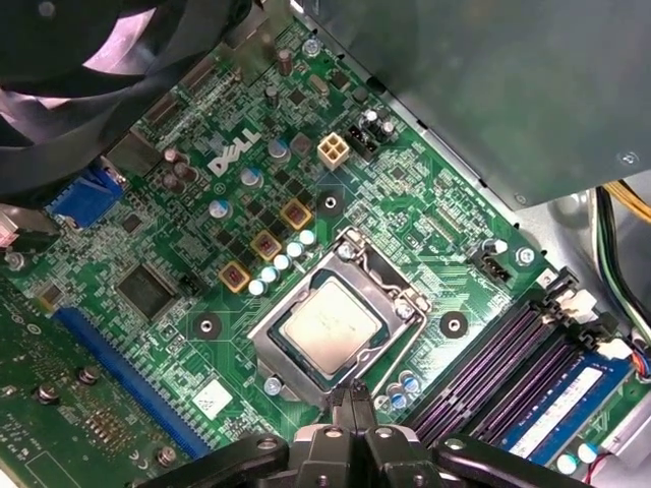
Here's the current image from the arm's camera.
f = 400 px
Input: Check whether the distance from the camera to the surface at (312, 239) is below 350 millimeters. Answer yes or no.
Output: Yes
Input: Which has the larger depth value, the surface at (636, 290) or the surface at (628, 157)? Use a full sentence.
Output: Depth comparison of the surface at (636, 290) and the surface at (628, 157): the farther is the surface at (636, 290).
Input: The surface at (332, 117) — depth? Use a full sentence.
Output: The surface at (332, 117) has a depth from the camera of 180 millimeters.
Input: Estimate how far from the lens the surface at (597, 305) is. Use a full sentence.
Output: The distance from the camera to the surface at (597, 305) comes out to 181 millimeters.
Input: i need the depth for the surface at (277, 367)
Use a full sentence.
Output: Relative to the camera, the surface at (277, 367) sits at a depth of 170 millimeters.
Input: please estimate depth for the surface at (547, 374)
Use a full sentence.
Output: From the lens, the surface at (547, 374) is about 166 millimeters away.
Input: Now find how far the surface at (332, 117) is from the surface at (277, 367). Use a full sentence.
Output: The actual distance between the surface at (277, 367) and the surface at (332, 117) is close to 112 millimeters.
Input: what's the real distance the surface at (628, 157) to the surface at (312, 239)
Use a full sentence.
Output: The vector from the surface at (628, 157) to the surface at (312, 239) has a length of 109 millimeters.
